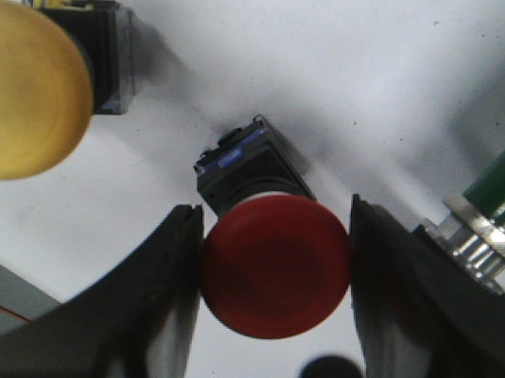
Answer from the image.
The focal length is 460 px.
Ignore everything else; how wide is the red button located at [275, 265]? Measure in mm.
Roughly 37 mm
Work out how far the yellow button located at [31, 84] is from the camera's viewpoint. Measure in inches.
Roughly 3.7 in
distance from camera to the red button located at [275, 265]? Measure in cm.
Roughly 11.2 cm
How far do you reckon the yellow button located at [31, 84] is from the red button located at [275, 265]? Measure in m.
Roughly 0.067 m
